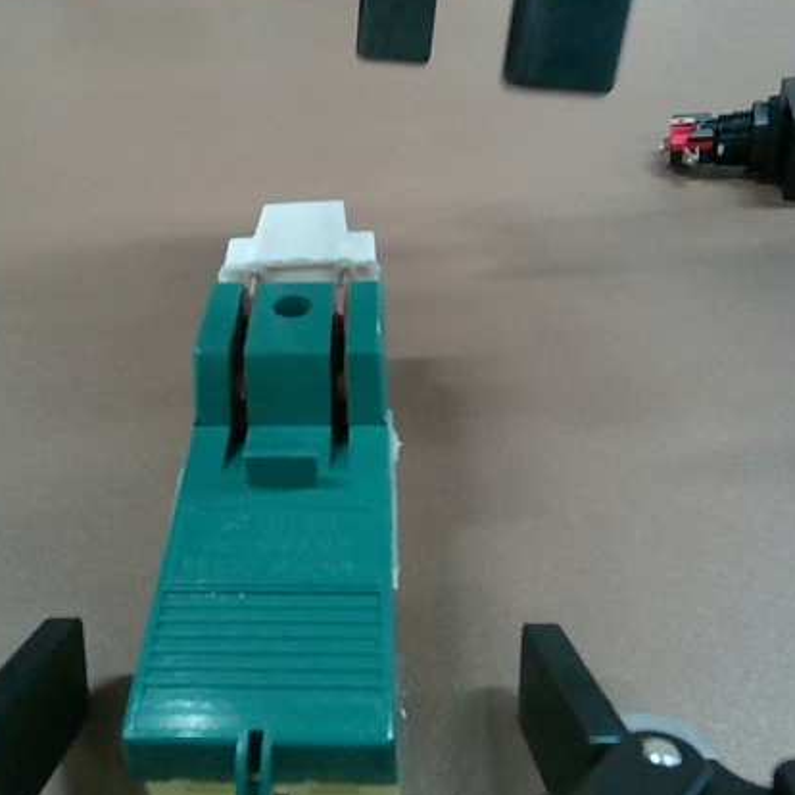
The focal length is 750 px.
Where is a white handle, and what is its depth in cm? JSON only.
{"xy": [300, 248], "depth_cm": 18.8}
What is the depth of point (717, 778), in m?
0.105
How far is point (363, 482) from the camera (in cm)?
15.3
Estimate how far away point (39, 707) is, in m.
0.129
